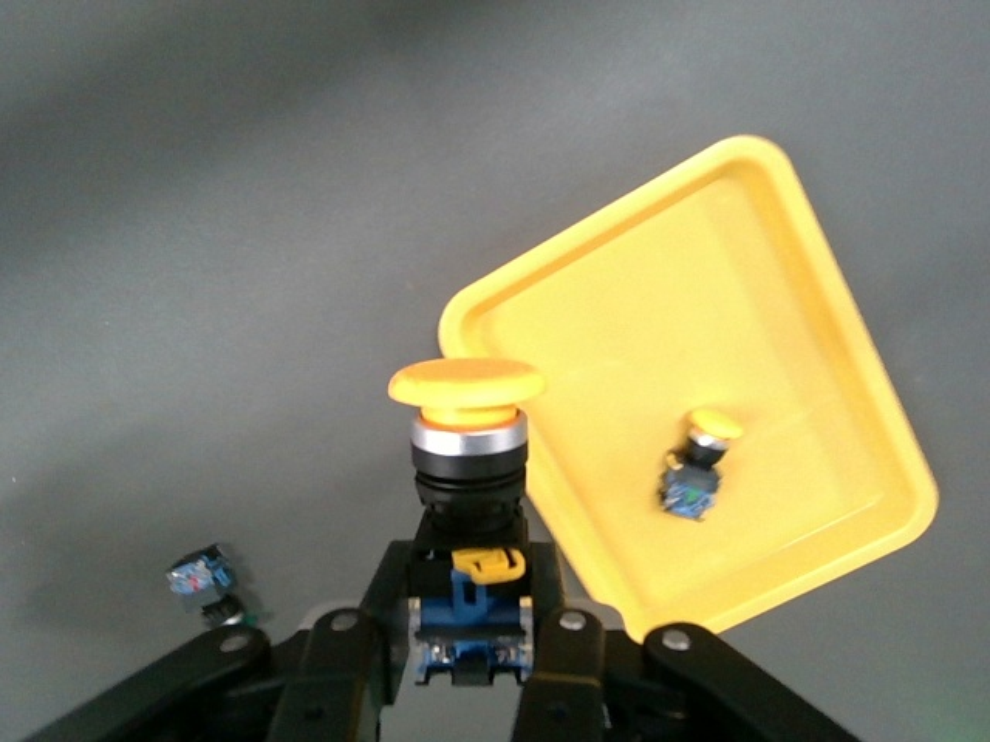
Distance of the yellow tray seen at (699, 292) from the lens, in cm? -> 43.6 centimeters
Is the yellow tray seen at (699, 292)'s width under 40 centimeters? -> Yes
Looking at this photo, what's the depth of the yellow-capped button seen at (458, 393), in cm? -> 13.9 centimeters
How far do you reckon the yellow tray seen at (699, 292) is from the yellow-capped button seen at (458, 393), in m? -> 0.341 meters
